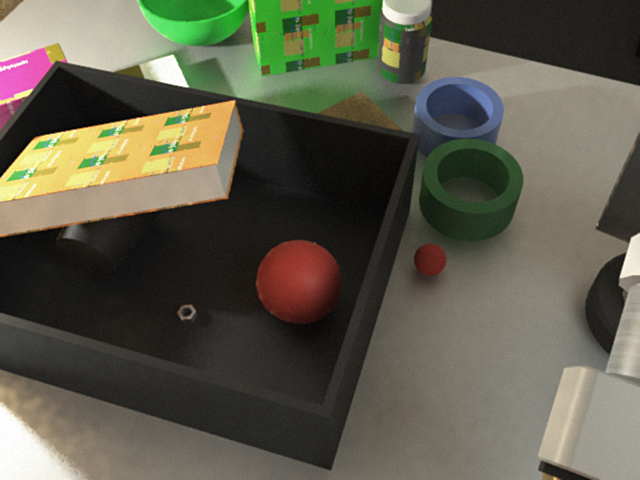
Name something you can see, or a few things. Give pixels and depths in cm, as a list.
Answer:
- ball (430,259): 70.7 cm
- nut (185,310): 70.6 cm

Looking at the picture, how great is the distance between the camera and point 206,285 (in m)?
0.727

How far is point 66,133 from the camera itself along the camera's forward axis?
70.7 centimetres

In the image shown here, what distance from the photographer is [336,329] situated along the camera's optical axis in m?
0.694

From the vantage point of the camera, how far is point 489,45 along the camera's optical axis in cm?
190.2

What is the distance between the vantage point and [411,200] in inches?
31.13

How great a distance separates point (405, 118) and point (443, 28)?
46.82 inches

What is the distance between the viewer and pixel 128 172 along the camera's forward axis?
0.593m

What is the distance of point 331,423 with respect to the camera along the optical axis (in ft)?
1.766

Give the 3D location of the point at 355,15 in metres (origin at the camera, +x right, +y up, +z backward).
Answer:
(0.044, 0.277, -0.873)

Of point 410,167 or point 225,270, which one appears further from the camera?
point 225,270

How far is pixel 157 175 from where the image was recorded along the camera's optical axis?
1.907 feet

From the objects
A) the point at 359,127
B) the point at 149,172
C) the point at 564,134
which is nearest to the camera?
the point at 149,172

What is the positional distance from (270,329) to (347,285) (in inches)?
3.61

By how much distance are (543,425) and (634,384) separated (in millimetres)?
266

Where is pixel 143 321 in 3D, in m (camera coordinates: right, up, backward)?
(-0.176, -0.081, -0.704)

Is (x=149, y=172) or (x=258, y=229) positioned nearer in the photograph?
(x=149, y=172)

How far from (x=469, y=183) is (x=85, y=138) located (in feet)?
1.365
